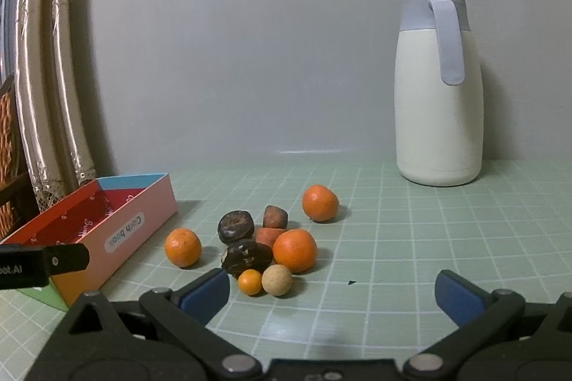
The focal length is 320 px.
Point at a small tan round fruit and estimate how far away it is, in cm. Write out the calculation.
Pixel: (276, 281)
Edge pixels: (277, 264), (277, 296)
Size in pixels = 296 − 264 = 32 px
True size ≈ 2.5 cm
Depth = focal length × true size / size in pixels = 320 × 2.5 / 32 = 25.0 cm
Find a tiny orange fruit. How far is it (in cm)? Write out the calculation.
Pixel: (318, 202)
Edge pixels: (306, 190), (333, 217)
Size in pixels = √((333 − 306)² + (217 − 190)²) = 38 px
True size ≈ 4.2 cm
Depth = focal length × true size / size in pixels = 320 × 4.2 / 38 = 35.4 cm
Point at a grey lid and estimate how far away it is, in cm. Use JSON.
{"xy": [416, 12], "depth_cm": 34.2}
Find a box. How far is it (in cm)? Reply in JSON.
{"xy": [112, 200], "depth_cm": 42.5}
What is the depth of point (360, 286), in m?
0.251
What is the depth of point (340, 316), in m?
0.221
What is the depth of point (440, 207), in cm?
35.7
